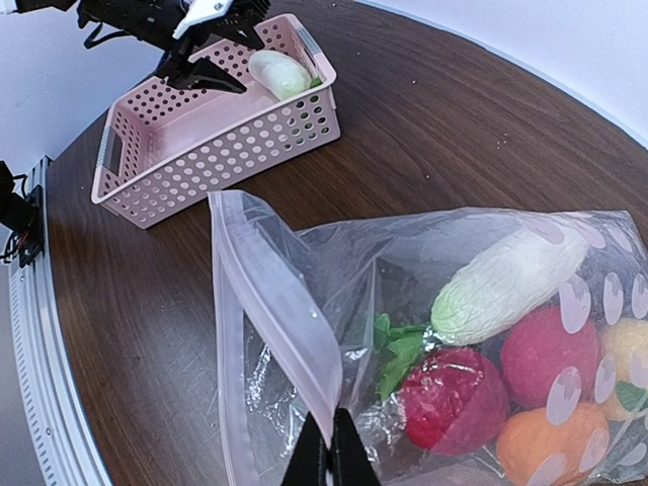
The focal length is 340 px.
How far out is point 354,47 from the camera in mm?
461

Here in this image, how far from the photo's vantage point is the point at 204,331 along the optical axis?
12.15 inches

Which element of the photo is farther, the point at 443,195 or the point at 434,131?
the point at 434,131

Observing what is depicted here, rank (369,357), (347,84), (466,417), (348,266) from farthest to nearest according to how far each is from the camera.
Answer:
(347,84), (348,266), (369,357), (466,417)

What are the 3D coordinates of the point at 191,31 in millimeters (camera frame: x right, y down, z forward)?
(-132, -201, 270)

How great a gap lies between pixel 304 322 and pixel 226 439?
235 mm

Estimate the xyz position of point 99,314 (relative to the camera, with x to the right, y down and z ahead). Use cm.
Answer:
(-28.0, 9.0, 34.9)

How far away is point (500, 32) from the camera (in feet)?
1.269

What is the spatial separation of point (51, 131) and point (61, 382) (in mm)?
567

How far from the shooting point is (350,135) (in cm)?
37.6

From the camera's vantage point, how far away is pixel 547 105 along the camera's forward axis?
33.6 centimetres

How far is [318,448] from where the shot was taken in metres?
0.071

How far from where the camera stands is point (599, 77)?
0.301 metres

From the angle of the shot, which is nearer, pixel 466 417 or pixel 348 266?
pixel 466 417

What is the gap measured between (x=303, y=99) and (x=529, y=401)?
314 mm

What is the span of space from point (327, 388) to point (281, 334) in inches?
0.73

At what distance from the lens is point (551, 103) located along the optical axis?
1.103 feet

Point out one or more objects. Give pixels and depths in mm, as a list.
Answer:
- white radish (506, 281): 205 mm
- zipper strip (273, 304): 94 mm
